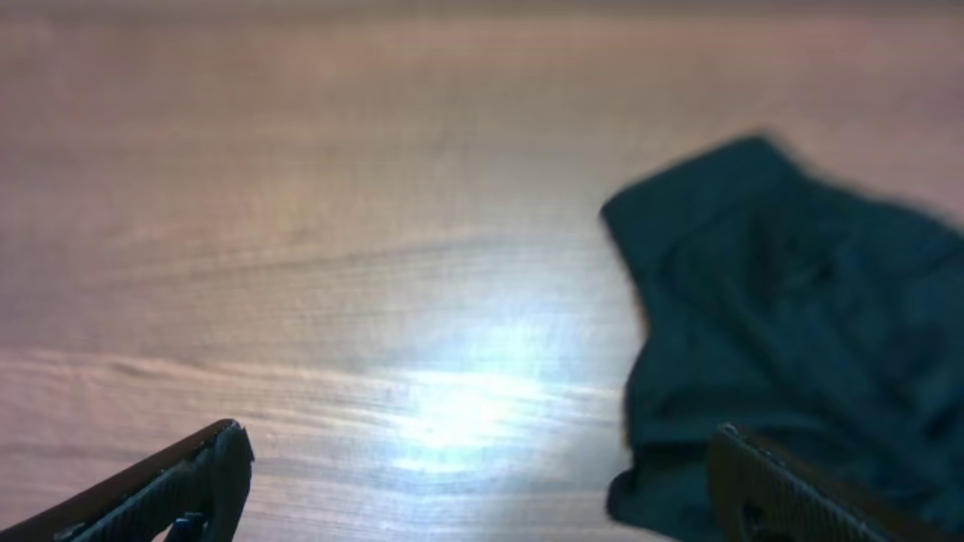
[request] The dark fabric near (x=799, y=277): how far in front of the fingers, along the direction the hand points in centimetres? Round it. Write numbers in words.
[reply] twenty-seven centimetres
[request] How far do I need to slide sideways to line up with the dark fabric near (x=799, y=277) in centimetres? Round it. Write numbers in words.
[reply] right by twenty-five centimetres
